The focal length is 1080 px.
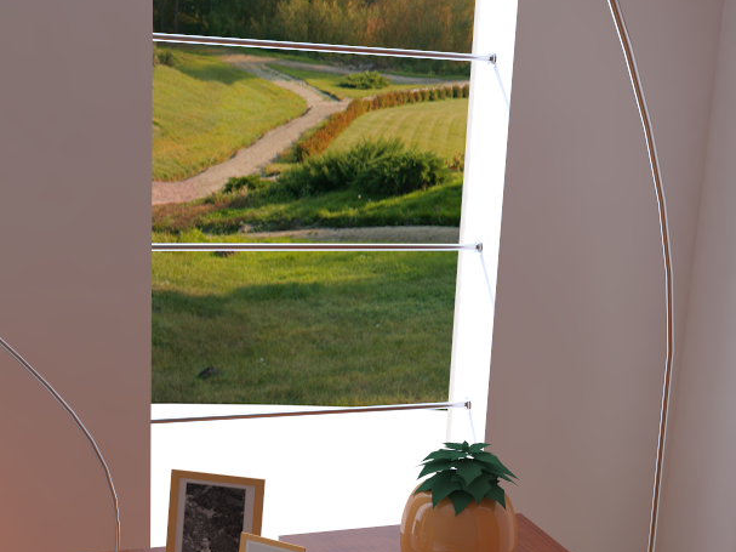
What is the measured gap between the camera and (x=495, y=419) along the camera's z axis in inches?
86.7

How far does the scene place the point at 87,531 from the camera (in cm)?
195

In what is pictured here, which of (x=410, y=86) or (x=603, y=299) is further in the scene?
(x=410, y=86)

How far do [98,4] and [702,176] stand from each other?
4.13ft

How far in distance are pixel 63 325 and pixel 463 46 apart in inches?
93.2

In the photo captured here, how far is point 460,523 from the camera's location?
1.46 metres

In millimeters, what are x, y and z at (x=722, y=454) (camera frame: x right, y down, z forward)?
(733, 369, 2207)

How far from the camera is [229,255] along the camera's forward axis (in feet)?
13.0

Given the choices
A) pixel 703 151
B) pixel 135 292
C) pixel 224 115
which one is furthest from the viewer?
pixel 224 115

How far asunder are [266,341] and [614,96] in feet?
7.02

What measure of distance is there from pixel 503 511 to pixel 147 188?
0.85m

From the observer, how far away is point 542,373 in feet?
7.29

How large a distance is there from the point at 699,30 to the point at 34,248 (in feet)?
4.48

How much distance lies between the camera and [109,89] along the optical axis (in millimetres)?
1840

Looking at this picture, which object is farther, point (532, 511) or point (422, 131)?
point (422, 131)

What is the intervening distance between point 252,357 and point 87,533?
2081mm

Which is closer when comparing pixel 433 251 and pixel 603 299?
pixel 603 299

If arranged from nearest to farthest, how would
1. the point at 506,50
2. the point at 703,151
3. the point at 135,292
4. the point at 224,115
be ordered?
the point at 135,292
the point at 506,50
the point at 703,151
the point at 224,115

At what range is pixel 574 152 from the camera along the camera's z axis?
216 centimetres

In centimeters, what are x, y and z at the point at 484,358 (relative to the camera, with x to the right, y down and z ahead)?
(24, 17, 220)

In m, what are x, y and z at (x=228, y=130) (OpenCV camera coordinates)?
(-0.50, -0.52, 3.88)

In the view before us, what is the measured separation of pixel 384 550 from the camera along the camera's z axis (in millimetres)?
1677

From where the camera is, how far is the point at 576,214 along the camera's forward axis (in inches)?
86.0
